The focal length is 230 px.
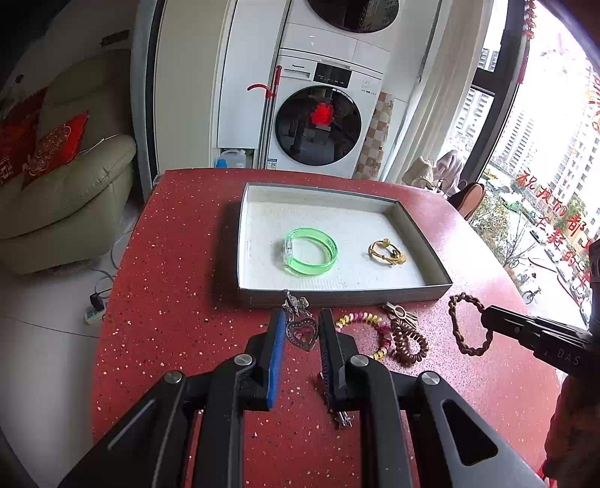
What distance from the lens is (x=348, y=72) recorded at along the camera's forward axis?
36.26 inches

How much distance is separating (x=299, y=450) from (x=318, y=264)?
225 millimetres

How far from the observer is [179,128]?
0.759m

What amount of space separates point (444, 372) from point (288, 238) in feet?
0.897

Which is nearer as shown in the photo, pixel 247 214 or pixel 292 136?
pixel 247 214

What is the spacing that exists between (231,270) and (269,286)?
0.053 metres

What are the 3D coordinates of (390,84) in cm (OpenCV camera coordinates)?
(57.1, -111.7, 111.3)

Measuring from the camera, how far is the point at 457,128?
102.4cm

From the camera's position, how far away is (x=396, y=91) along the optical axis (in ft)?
3.799

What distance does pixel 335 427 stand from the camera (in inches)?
6.71

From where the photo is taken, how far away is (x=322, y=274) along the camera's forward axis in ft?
0.971

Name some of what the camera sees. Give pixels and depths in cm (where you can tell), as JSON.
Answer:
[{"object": "green bangle", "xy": [310, 252]}, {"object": "grey tray", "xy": [337, 295], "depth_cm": 24.4}, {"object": "silver heart pendant", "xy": [302, 334], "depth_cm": 12.6}, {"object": "gold bracelet", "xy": [386, 252]}, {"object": "colourful bead bracelet", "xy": [367, 327]}, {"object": "brown coil hair tie", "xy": [408, 340]}]

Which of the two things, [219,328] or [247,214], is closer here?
[219,328]

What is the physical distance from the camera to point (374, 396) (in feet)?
0.187

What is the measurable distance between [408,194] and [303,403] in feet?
1.782

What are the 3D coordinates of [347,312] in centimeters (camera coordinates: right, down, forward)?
(5.3, 6.5, 26.5)

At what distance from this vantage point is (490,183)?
335.0 centimetres

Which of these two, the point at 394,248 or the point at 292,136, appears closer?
the point at 394,248
